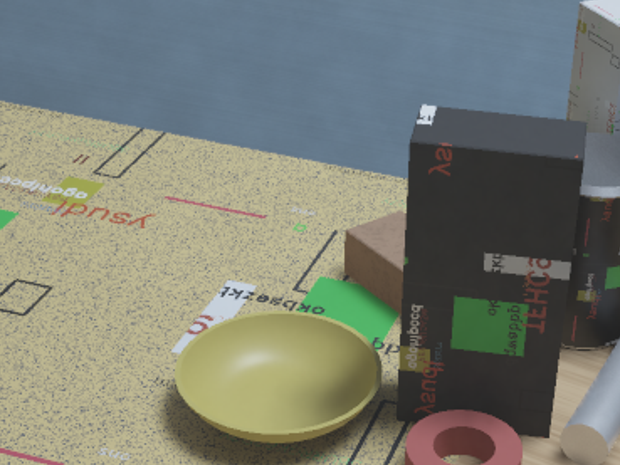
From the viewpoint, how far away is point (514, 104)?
1.190 meters

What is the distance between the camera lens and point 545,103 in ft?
3.866

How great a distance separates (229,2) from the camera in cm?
124.4

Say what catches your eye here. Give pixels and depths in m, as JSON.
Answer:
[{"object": "bowl", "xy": [278, 375], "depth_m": 0.776}, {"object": "box", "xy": [488, 264], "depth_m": 0.685}]

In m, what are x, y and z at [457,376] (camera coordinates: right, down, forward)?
(0.077, 0.076, 0.723)

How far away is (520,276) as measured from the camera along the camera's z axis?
0.685 metres

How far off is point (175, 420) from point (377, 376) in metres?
0.110

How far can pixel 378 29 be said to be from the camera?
1.203m

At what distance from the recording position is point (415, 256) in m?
0.691

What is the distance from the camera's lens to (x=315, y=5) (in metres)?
1.215

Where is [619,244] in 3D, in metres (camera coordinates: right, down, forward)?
(0.172, 0.006, 0.762)

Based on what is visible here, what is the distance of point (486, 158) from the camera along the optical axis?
25.81 inches
